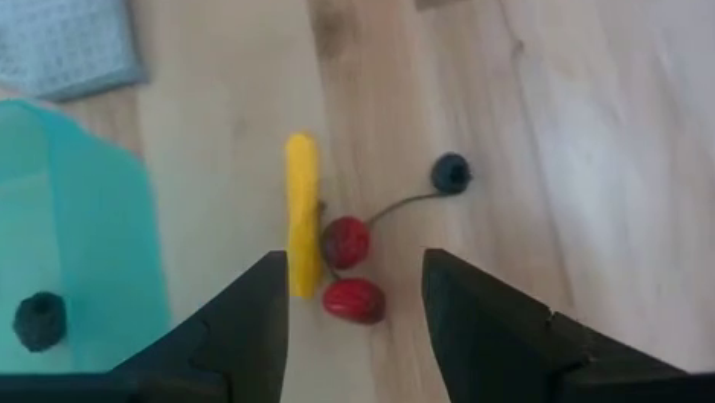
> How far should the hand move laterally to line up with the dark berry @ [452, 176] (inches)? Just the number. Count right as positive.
1.7
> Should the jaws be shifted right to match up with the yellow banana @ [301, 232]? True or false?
false
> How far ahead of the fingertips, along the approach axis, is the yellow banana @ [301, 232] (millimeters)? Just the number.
80
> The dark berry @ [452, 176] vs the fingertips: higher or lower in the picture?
higher
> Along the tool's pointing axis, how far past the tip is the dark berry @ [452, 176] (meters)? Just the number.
0.079
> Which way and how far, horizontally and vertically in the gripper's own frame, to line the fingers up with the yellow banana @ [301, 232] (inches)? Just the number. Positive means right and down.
(-0.5, 1.2)
